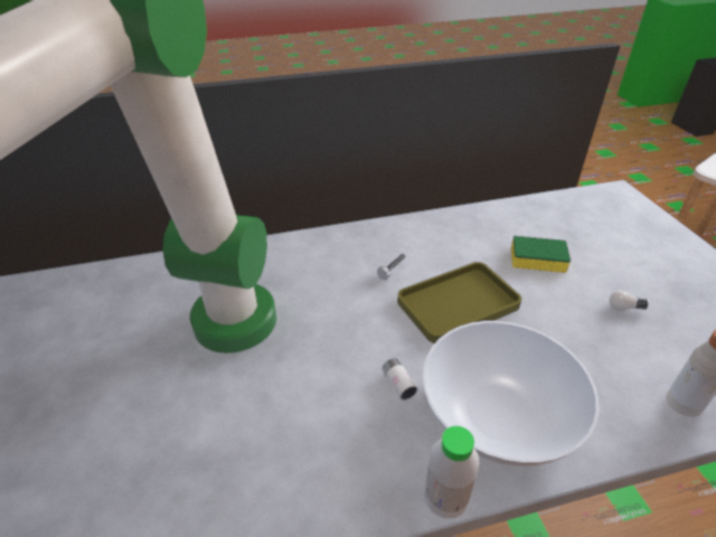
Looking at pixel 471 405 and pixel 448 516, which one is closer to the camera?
pixel 448 516

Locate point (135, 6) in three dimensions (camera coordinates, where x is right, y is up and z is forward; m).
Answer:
(-0.168, 0.198, 0.374)

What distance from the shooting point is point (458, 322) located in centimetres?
73.0

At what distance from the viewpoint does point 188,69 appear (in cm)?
43.9

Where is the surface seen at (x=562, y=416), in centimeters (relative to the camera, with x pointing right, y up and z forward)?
(24.3, -17.6, 59.0)

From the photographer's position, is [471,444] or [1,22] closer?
[1,22]

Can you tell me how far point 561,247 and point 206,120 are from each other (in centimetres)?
65.8

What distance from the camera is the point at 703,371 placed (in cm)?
56.5

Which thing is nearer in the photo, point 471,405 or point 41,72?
point 41,72

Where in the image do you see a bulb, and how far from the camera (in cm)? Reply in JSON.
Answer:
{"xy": [627, 301], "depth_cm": 72.8}

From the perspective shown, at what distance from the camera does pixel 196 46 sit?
0.446m

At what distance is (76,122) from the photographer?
2.766ft

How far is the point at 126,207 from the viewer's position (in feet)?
3.154

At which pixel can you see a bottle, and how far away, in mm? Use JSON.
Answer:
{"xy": [451, 472], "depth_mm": 467}

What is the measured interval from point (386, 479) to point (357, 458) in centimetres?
4.1

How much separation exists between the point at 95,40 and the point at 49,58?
0.042 m

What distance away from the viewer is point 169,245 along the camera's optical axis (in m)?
0.612

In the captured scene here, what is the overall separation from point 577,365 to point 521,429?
102 mm

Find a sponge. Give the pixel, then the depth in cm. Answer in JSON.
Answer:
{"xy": [539, 254], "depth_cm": 81.1}

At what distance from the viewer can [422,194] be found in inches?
43.91

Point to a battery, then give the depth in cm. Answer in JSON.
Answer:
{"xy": [399, 379], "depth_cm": 62.6}
